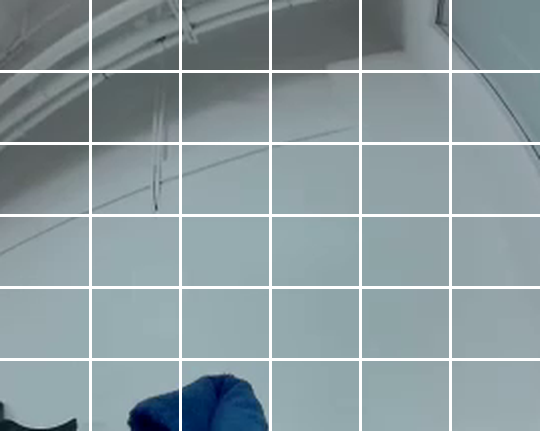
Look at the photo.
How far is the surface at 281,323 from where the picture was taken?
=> 0.955m
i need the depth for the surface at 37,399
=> 0.962m
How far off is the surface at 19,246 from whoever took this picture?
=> 1.473m
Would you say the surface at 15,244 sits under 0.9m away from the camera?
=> no
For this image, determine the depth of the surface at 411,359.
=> 0.816m
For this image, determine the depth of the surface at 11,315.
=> 1.239m
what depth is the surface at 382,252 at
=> 1.018m
